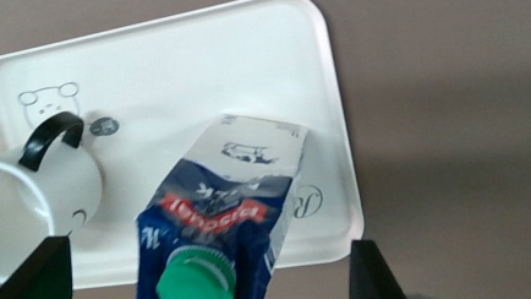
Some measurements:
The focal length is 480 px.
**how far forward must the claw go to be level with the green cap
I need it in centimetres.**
2.5 cm along the approach axis.

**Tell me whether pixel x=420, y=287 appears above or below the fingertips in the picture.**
Pixel x=420, y=287 appears below the fingertips in the picture.

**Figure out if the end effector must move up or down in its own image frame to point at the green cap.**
In the picture, down.

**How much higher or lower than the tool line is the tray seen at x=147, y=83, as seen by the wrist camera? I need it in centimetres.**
The tray is 2.9 cm up.

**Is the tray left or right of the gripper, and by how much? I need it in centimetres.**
My estimate is 7.0 cm to the left.

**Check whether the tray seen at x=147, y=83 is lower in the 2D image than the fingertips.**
No.

